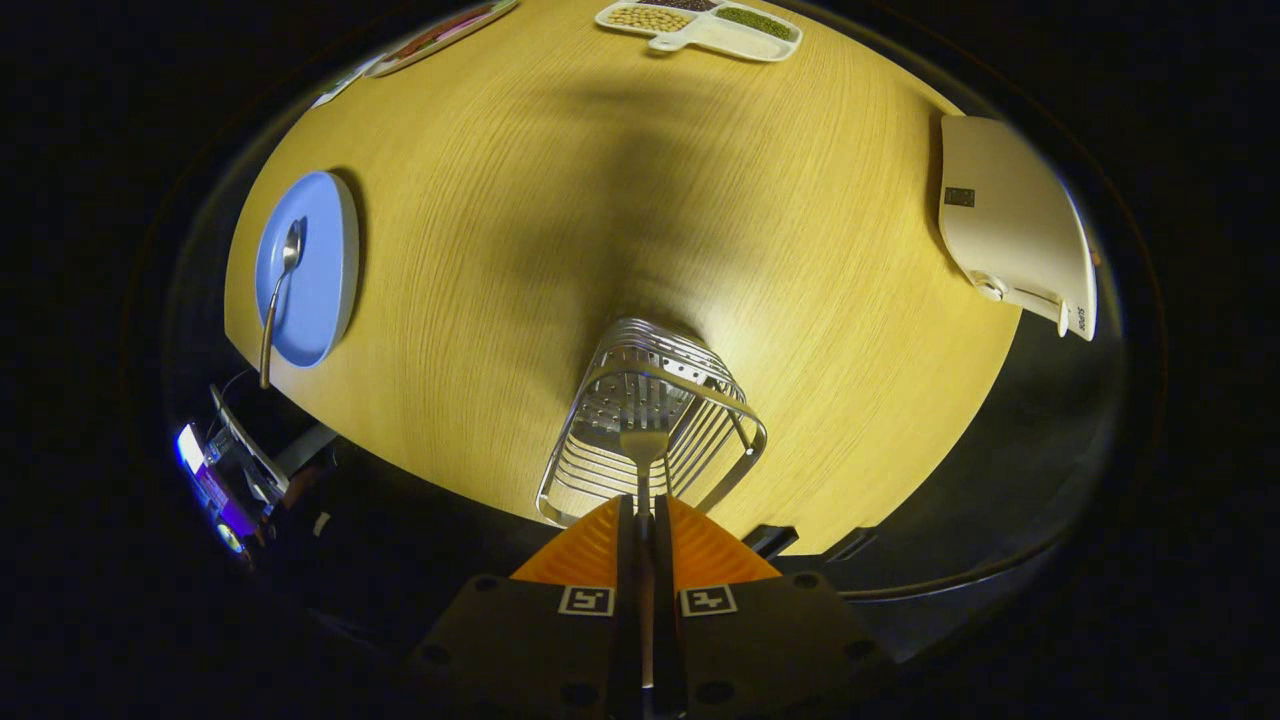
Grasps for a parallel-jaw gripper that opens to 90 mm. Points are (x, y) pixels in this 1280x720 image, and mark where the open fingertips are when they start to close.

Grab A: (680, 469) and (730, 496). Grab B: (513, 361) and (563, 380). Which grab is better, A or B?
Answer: A

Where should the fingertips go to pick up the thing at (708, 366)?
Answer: [[552, 399], [599, 416]]

